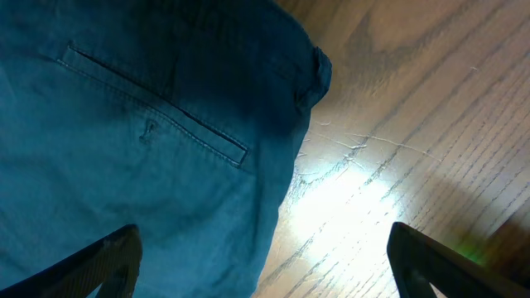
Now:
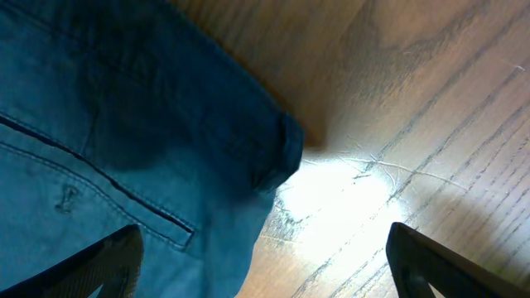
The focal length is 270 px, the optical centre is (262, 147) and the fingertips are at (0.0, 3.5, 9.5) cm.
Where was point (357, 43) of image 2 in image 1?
[356, 48]
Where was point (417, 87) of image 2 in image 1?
[400, 81]
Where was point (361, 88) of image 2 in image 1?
[359, 80]
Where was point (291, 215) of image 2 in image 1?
[304, 178]
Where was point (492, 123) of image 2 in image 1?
[457, 110]
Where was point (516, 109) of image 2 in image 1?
[474, 100]
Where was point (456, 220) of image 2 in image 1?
[432, 186]
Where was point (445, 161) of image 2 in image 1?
[423, 138]
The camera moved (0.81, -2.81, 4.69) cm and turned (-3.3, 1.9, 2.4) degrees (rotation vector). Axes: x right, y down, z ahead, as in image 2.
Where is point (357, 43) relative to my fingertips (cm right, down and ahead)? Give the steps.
In image 1: (356, 48)
Lens distortion: small
With the camera's turn undone = (356, 48) rotated by (3.3, -1.9, -2.4) degrees = (344, 27)
Shift in y = 27 - 43 = -16 px
Pixels from centre = 27 - 147 = -120 px
Depth = (focal length · move down - pixels from centre · move ahead) / shift = (270 · (-2.81) - (-120) · 4.69) / (-16) = (-758.7 - (-562.8)) / (-16) = -195.9 / (-16) = 12.2 cm
Right of the camera = (x - centre x) · depth / focal length = (357 - 262) · 12.2 / 270 = 4.3 cm
Down from the camera = (y - centre y) · depth / focal length = (43 - 147) · 12.2 / 270 = -4.7 cm
Offset = (right, down, depth) - fingertips = (4.3, -4.7, 12.2) - (0.0, 3.5, 9.5) = (4.3, -8.2, 2.7) cm
Between the fingers? no
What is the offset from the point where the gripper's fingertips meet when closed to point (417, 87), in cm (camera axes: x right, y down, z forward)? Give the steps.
In image 1: (400, 81)
Lens distortion: small
With the camera's turn undone = (400, 81) rotated by (3.3, -1.9, -2.4) degrees = (388, 60)
Shift in x = 388 - 417 = -29 px
Pixels from centre = 388 - 262 = 126 px
Depth = (focal length · move right - pixels from centre · move ahead) / shift = (270 · 0.81 - 126 · 4.69) / (-29) = (218.7 - 590.94) / (-29) = -372.24 / (-29) = 12.8 cm
Right of the camera = (x - centre x) · depth / focal length = (417 - 262) · 12.8 / 270 = 7.3 cm
Down from the camera = (y - centre y) · depth / focal length = (87 - 147) · 12.8 / 270 = -2.8 cm
Offset = (right, down, depth) - fingertips = (7.3, -2.8, 12.8) - (0.0, 3.5, 9.5) = (7.3, -6.3, 3.3) cm
Between the fingers? no
